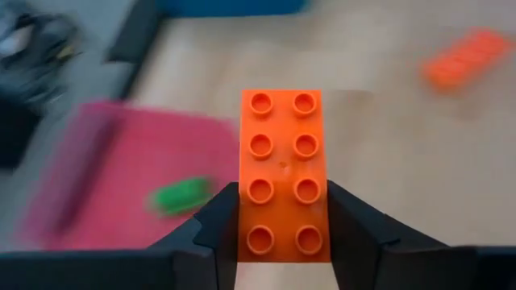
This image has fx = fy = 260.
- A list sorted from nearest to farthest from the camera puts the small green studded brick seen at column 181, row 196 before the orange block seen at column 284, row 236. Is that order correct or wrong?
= wrong
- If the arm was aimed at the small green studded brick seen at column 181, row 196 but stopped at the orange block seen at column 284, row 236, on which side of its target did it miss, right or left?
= right
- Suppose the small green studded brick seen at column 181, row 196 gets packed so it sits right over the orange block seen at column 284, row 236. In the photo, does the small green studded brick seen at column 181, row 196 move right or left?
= right
